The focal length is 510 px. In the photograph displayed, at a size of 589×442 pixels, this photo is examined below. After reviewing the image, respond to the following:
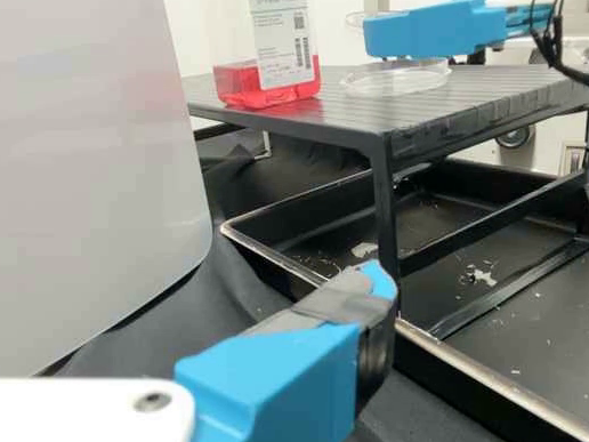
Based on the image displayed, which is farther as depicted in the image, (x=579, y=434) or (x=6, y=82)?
(x=6, y=82)

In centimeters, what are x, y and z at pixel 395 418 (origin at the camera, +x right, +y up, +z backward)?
(5.8, -11.2, -29.1)

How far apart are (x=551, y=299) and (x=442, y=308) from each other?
0.081 meters

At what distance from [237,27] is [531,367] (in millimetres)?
324

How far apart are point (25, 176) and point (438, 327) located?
30.6cm

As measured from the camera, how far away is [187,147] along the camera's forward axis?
475 mm

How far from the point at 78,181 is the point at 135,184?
51 mm

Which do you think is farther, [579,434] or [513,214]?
[513,214]

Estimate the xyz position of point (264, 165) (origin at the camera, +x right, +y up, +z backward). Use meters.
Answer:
(-0.049, 0.092, -0.835)

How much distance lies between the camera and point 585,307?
0.371 metres

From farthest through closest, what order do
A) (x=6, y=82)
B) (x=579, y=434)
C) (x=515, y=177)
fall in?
(x=515, y=177) → (x=6, y=82) → (x=579, y=434)

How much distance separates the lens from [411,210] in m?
0.583

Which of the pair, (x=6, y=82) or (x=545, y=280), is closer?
(x=6, y=82)

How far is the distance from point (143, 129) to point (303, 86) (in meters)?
0.139

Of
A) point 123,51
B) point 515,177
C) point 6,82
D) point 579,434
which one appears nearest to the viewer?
point 579,434

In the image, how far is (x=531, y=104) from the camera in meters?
0.350

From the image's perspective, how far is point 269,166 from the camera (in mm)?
824

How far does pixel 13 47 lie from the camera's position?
34.0 cm

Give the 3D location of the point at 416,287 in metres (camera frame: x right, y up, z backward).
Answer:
(0.103, -0.056, -0.429)

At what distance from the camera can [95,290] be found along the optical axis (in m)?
0.410

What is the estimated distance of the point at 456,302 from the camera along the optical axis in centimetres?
40.1

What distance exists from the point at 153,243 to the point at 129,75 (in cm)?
14.1

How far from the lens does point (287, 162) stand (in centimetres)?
83.4
